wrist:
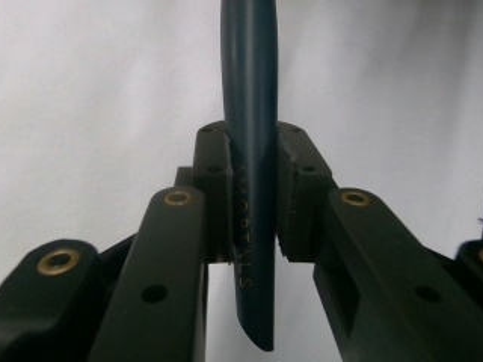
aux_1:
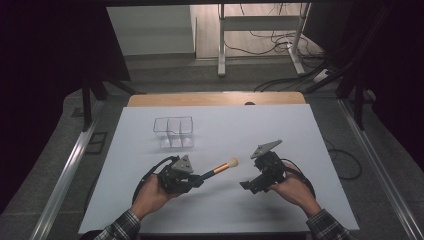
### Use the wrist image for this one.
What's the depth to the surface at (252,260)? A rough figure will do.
0.10 metres

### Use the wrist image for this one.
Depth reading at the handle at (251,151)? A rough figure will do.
0.10 metres

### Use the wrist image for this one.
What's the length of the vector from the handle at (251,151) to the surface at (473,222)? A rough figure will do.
0.15 metres

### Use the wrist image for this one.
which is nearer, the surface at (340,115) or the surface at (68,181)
the surface at (68,181)

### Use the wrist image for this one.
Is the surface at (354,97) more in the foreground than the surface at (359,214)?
nope

